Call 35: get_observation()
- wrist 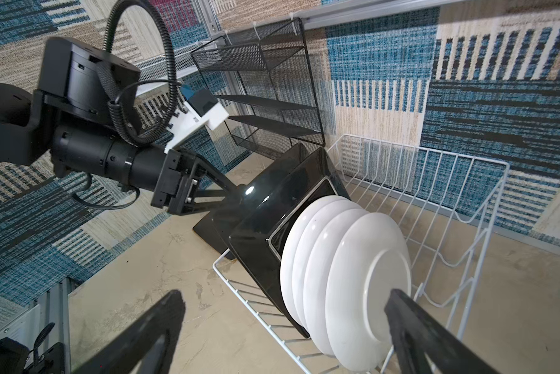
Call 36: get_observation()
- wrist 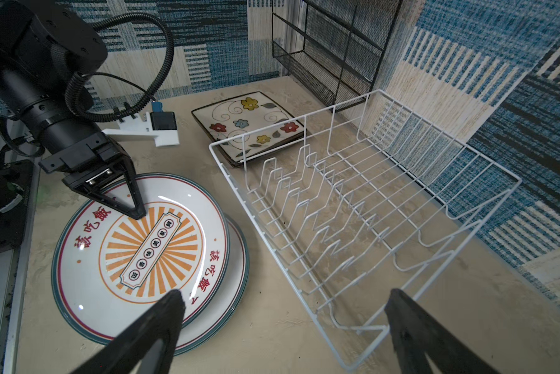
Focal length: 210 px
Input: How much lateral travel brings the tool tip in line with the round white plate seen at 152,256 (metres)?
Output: 0.183 m left
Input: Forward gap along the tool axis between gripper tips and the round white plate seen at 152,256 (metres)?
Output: About 0.159 m
